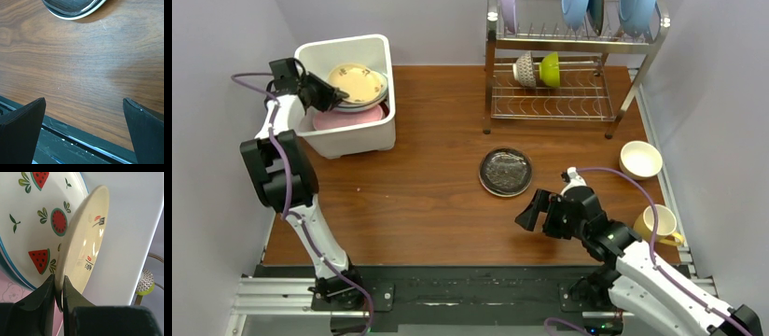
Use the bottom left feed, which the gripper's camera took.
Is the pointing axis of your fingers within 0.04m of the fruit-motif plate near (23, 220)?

no

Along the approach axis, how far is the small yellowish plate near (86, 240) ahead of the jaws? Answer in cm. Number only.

6.9

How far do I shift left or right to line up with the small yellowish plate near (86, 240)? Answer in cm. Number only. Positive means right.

3.9

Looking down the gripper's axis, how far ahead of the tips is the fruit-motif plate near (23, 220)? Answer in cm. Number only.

4.5

